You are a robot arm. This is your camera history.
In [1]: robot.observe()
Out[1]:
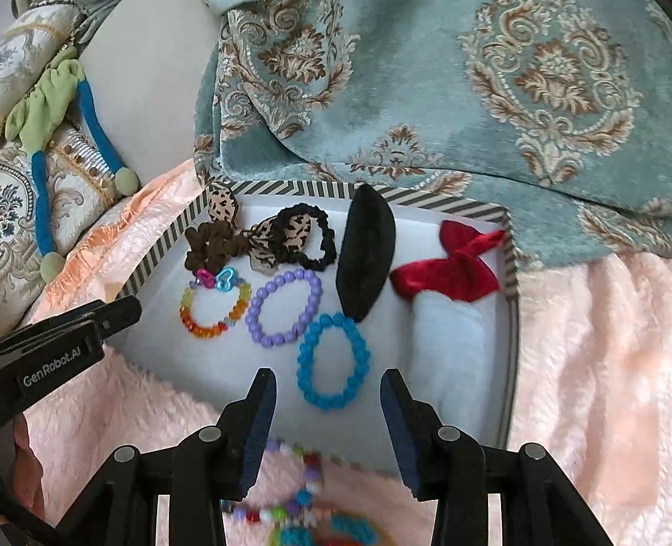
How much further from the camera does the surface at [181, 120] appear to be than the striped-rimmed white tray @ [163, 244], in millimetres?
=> around 178mm
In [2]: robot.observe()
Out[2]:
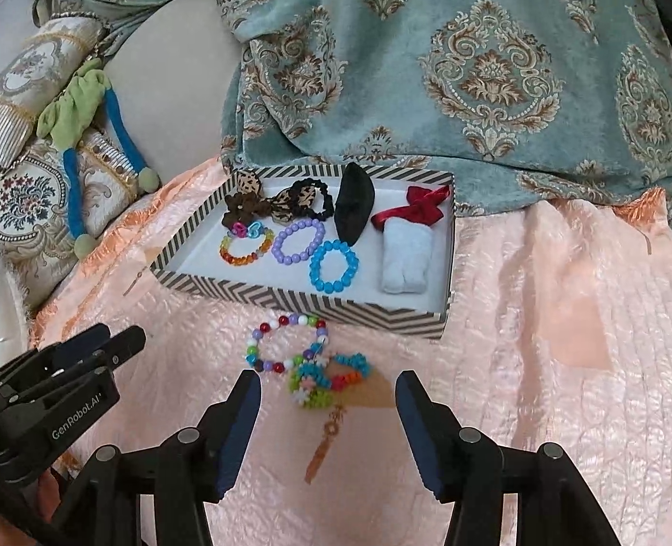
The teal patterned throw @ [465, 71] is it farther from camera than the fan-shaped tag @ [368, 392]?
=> yep
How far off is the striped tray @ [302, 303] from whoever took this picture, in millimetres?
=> around 249mm
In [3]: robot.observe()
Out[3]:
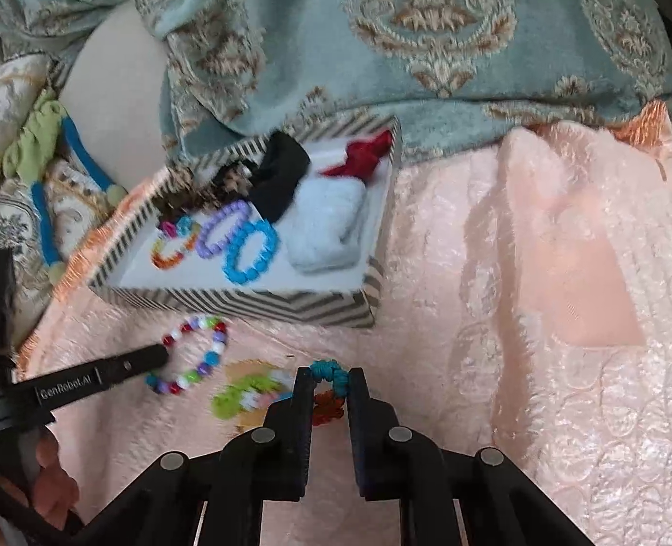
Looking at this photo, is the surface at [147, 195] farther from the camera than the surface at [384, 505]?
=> yep
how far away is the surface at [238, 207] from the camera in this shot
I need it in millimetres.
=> around 299mm
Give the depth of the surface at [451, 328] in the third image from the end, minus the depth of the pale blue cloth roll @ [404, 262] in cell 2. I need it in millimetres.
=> -88mm
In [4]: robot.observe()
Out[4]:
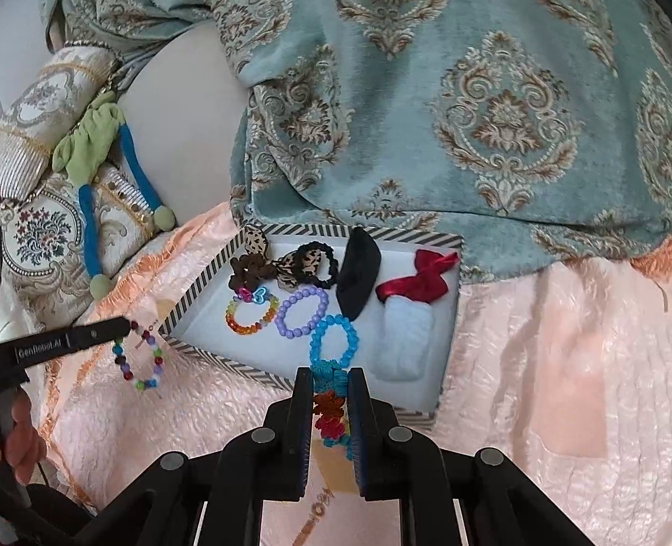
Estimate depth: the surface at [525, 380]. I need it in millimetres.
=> around 205mm
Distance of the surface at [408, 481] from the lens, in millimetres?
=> around 57mm
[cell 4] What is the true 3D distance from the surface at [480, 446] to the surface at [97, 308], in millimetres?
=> around 678mm
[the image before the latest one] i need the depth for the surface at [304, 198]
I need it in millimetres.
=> around 208mm
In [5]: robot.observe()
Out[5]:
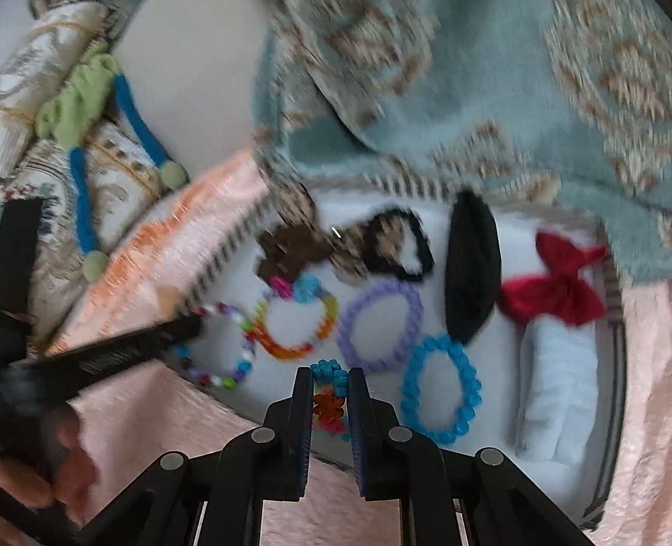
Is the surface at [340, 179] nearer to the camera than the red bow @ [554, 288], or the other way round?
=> the red bow @ [554, 288]
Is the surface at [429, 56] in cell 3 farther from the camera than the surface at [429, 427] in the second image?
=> yep
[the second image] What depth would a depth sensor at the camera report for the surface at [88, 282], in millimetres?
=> around 417mm
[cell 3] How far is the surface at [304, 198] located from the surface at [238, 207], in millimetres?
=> around 122mm
